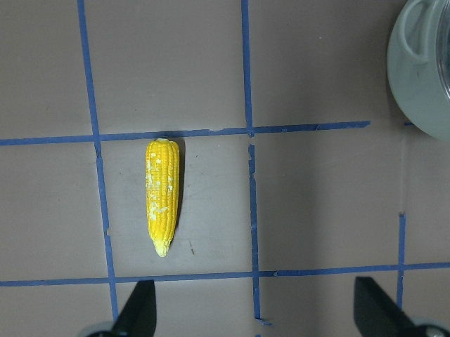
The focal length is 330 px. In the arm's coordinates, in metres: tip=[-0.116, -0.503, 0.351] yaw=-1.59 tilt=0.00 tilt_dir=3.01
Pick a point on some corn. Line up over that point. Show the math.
Corn: at (163, 152)
Where the gripper would land: (236, 180)
Error right in the picture ≈ -0.104 m
Error up in the picture ≈ 0.049 m
Picture right, in the arm's axes = (cos(yaw), sin(yaw)) = (cos(-1.59), sin(-1.59)) = (-0.019, -1.000)
Picture up, in the arm's axes = (-sin(yaw), cos(yaw)) = (1.000, -0.019)
Move = error right × picture right + error up × picture up = -0.104 × (-0.019, -1.000) + 0.049 × (1.000, -0.019) = (0.051, 0.103) m
Goal = tip + move = (-0.116, -0.503) + (0.051, 0.103) = (-0.065, -0.400) m
Distance to move = √(0.051² + 0.103²) = 0.115 m
Lined up before the move (within 0.02 m)? 0.115 ≥ 0.02, so no
